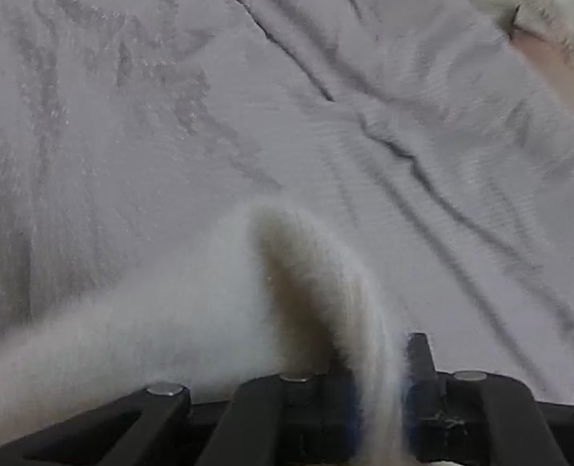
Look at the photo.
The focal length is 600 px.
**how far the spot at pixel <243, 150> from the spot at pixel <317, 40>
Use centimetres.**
17.8 cm

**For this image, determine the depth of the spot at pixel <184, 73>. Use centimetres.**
31.8 cm

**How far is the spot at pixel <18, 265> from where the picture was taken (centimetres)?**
17.7 cm

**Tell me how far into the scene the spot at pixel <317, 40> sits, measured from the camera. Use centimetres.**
46.3 cm

